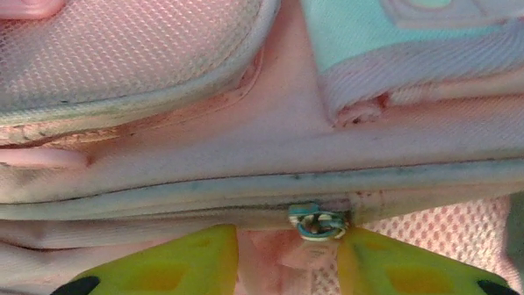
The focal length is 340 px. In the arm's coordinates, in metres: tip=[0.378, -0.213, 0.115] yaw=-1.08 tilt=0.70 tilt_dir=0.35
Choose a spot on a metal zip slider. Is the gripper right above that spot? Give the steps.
Metal zip slider: at (318, 221)
Where the gripper would land: (285, 244)
Offset right in the picture ≈ 0.007 m
Offset up in the picture ≈ 0.007 m
Picture right, in the arm's axes = (cos(yaw), sin(yaw)) = (cos(-1.08), sin(-1.08)) = (0.471, -0.882)
Picture up, in the arm's axes = (-sin(yaw), cos(yaw)) = (0.882, 0.471)
Move = offset right * picture right + offset up * picture up = 0.007 * (0.471, -0.882) + 0.007 * (0.882, 0.471) = (0.009, -0.003) m
New position = tip + move = (0.378, -0.213) + (0.009, -0.003) = (0.387, -0.216) m
Length of the move = sqrt(0.009^2 + (-0.003)^2) = 0.009 m
Lined up (within 0.02 m)? 0.009 < 0.02, so yes
